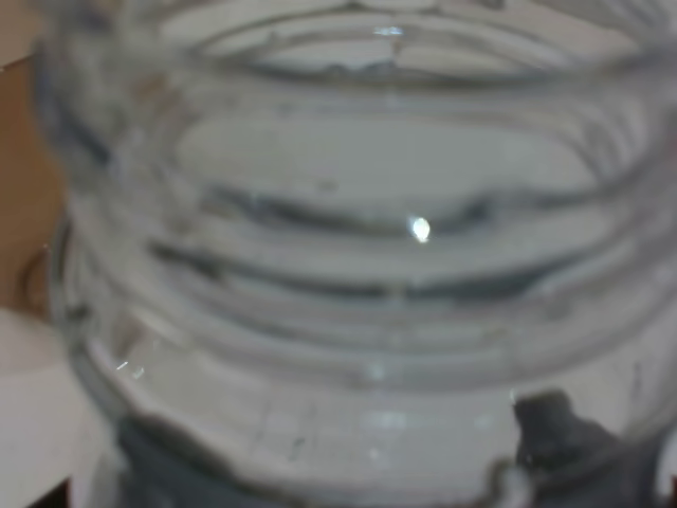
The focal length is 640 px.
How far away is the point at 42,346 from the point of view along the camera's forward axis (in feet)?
0.71

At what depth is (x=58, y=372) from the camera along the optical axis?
21.0 cm

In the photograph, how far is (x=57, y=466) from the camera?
18.8 centimetres

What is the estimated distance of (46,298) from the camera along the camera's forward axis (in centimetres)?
22.2

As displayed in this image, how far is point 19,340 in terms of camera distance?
0.22 meters

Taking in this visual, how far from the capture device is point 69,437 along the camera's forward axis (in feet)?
0.64

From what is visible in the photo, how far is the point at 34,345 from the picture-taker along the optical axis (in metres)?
0.22

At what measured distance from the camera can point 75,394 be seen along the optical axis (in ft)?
0.67
